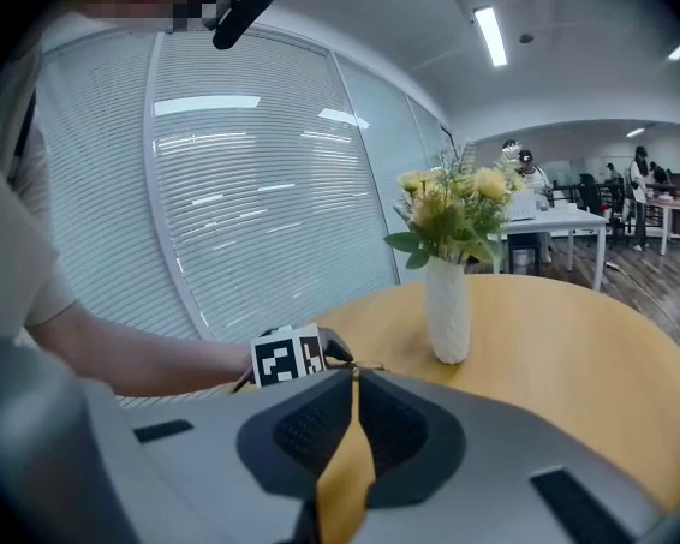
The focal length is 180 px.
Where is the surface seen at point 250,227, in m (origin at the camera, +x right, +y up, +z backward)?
(-0.332, 0.166, -0.635)

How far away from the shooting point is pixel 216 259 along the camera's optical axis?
0.56m

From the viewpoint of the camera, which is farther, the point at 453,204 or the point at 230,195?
the point at 230,195

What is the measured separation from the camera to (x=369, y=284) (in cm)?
103.8

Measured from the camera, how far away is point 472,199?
0.17 metres

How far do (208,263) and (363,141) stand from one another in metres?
1.10

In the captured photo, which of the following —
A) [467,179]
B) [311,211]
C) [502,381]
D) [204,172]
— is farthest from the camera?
[311,211]

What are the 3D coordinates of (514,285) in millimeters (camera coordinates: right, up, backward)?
(524, -35, -404)

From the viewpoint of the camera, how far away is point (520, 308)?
31.2 cm

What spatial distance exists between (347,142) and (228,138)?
65.5 cm

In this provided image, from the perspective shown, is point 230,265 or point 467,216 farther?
point 230,265

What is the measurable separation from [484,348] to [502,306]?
16.6cm

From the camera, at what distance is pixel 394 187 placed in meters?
1.22

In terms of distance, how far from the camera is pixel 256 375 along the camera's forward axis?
0.575ft

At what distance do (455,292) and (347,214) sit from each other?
2.603 ft

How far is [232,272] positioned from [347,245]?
21.96 inches

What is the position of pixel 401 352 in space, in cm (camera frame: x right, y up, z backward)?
(13.2, -17.5, -35.6)

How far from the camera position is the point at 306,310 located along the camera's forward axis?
2.553 feet

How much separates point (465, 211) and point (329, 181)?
0.81 metres

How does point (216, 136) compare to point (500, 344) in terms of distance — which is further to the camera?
point (216, 136)

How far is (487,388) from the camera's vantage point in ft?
0.65

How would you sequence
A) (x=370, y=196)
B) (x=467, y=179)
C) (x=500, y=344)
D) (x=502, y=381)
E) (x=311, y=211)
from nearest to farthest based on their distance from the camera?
(x=467, y=179) → (x=502, y=381) → (x=500, y=344) → (x=311, y=211) → (x=370, y=196)

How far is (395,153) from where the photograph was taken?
1257mm
